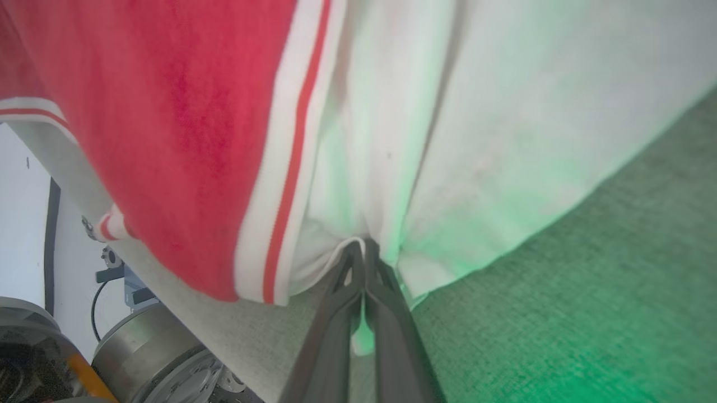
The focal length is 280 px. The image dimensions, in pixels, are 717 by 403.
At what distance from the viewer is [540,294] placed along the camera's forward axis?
72mm

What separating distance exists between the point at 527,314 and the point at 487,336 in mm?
15

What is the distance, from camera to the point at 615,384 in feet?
0.220

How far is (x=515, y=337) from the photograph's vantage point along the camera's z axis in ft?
0.259

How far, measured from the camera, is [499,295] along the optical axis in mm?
77

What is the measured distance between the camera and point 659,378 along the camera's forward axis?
62 mm

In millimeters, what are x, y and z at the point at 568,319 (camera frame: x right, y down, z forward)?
(55, 31, 71)

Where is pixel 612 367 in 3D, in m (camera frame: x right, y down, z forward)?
(0.064, 0.042, 0.067)

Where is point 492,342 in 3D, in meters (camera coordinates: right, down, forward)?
(0.041, 0.043, 0.083)

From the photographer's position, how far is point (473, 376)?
86 millimetres

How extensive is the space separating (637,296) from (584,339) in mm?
17

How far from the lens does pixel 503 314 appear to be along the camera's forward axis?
0.258 feet

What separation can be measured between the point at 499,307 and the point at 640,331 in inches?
1.21

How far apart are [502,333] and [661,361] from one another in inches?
1.40

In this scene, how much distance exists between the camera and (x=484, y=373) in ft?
0.275

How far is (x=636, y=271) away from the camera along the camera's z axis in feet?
0.199
